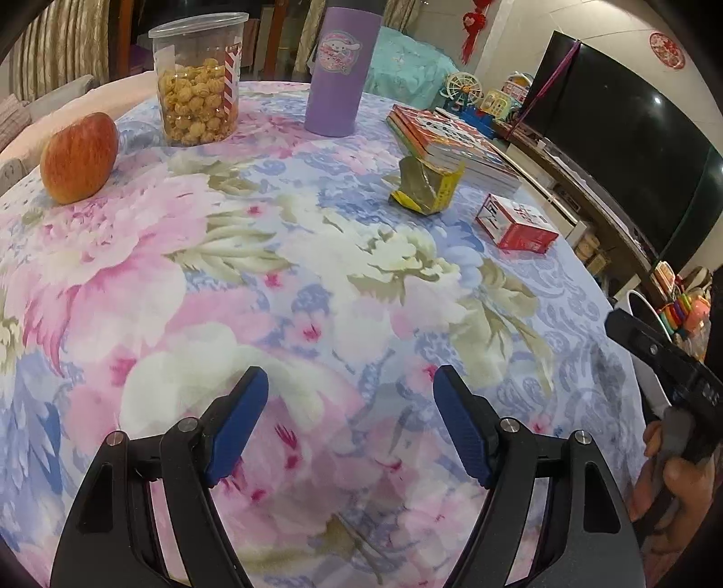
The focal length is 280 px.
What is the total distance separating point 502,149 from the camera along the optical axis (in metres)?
1.183

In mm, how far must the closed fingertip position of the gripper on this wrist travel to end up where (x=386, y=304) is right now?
44

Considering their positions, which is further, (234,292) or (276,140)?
(276,140)

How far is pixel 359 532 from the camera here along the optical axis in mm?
85

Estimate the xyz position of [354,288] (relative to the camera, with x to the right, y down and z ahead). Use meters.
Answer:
(0.003, -0.005, 0.154)

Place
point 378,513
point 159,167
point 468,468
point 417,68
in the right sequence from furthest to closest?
point 417,68
point 159,167
point 378,513
point 468,468

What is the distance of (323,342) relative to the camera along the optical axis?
13.3 centimetres

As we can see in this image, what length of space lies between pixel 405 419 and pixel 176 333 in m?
0.117

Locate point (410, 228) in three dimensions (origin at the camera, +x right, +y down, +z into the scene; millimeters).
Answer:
(47, -52, 203)

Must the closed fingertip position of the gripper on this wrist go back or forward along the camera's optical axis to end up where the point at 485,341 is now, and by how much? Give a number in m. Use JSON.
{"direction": "forward", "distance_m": 0.023}

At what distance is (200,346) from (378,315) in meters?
0.092

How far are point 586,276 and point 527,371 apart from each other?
0.209 meters

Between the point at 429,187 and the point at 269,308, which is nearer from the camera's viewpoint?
the point at 269,308

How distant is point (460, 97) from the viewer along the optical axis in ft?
4.409

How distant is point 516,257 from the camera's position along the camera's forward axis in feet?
0.719

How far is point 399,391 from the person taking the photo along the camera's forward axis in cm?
12.6

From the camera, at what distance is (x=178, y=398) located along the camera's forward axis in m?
0.102

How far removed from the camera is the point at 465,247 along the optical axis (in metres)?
0.206

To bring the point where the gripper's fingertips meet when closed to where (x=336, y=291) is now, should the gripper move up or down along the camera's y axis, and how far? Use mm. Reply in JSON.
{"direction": "up", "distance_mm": 38}

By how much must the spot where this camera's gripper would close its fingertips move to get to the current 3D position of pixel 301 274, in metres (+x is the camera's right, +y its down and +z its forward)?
(-0.026, -0.048, 0.022)

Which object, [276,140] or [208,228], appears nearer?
[208,228]

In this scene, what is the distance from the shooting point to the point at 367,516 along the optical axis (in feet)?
0.294

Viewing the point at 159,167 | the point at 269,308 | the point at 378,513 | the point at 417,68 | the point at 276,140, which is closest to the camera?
the point at 378,513

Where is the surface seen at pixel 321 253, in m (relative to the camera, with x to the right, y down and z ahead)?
(-0.016, -0.026, 0.165)

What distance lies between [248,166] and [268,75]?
2554mm

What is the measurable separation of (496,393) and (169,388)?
16.8cm

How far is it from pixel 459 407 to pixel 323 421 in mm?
58
